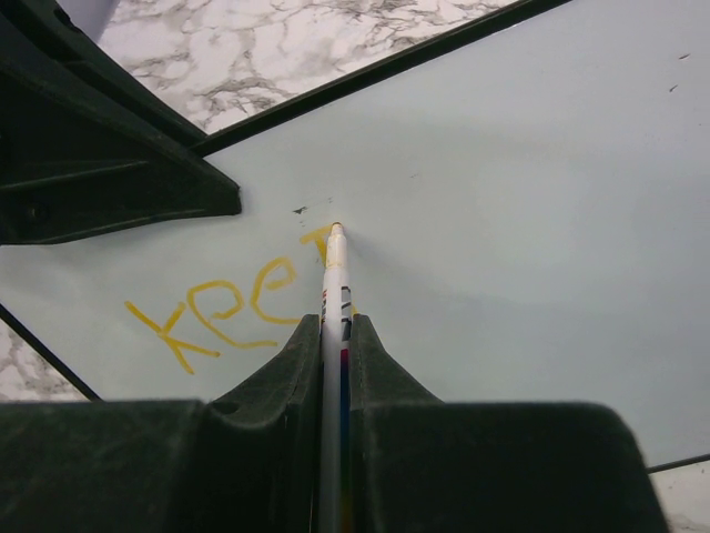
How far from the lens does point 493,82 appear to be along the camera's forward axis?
0.498 ft

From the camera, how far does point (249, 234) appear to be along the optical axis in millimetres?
185

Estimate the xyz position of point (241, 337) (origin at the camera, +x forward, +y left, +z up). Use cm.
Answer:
(21.6, 5.8, -3.4)

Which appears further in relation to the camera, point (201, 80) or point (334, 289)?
point (201, 80)

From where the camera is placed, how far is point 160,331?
212mm

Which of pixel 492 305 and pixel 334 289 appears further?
pixel 492 305

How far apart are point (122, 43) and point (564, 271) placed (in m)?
0.644

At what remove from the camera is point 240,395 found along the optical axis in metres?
0.082

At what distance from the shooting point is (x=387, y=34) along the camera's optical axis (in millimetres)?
469

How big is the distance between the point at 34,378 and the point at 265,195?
0.455 m

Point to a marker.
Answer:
[333, 278]

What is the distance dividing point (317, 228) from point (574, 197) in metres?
0.108

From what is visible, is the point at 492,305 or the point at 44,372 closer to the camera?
the point at 492,305

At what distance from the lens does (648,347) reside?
23.4cm

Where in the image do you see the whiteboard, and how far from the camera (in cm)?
[510, 167], 17.1 cm

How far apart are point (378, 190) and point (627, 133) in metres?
0.098

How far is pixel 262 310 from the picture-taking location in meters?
0.207

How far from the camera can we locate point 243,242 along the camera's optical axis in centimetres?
18.7

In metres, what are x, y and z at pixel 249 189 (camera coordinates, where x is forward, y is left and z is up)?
(0.174, 0.044, 0.032)
